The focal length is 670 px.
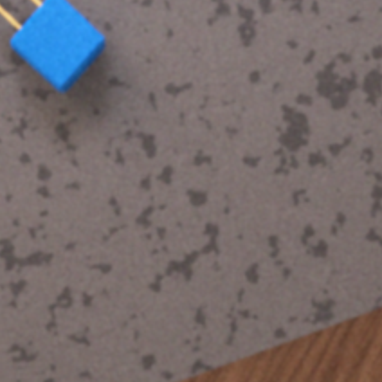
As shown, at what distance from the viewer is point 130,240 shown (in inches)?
12.09

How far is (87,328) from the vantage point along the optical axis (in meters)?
0.31

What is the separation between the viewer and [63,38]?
0.28 m

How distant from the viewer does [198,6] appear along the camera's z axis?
303 mm

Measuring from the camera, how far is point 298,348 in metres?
0.32
